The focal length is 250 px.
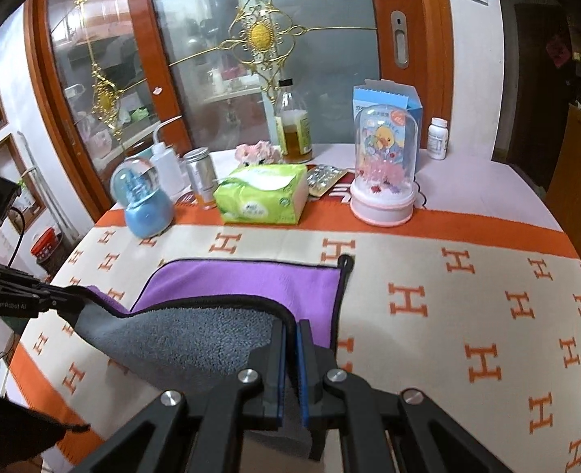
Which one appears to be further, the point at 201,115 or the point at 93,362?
the point at 201,115

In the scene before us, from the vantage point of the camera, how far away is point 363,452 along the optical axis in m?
0.04

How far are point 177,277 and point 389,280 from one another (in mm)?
289

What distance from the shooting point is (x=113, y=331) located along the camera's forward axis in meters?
0.16

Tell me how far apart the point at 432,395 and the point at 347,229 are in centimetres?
25.5

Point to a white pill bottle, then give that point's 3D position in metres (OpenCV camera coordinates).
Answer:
(438, 138), at (0.356, -0.246, 0.493)

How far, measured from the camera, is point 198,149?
0.43 meters

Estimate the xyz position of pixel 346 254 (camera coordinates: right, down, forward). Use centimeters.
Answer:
(7.5, 2.3, 32.3)

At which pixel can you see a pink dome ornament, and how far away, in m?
(384,173), 0.331 m

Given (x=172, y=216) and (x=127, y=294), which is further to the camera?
(x=172, y=216)

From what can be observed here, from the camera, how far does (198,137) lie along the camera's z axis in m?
0.76

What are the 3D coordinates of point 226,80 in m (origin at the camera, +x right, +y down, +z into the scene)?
(-0.186, -0.467, 0.615)

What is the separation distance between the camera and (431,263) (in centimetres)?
29.4

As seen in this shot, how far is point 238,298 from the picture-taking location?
0.13m

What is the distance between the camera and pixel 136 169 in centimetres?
37.8

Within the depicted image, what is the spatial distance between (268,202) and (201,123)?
55.3cm

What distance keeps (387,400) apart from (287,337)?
5.8cm

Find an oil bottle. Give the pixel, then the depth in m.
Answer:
(294, 124), 0.501 m

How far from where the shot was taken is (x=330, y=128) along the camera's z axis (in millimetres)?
667

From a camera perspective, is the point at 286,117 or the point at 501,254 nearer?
the point at 501,254
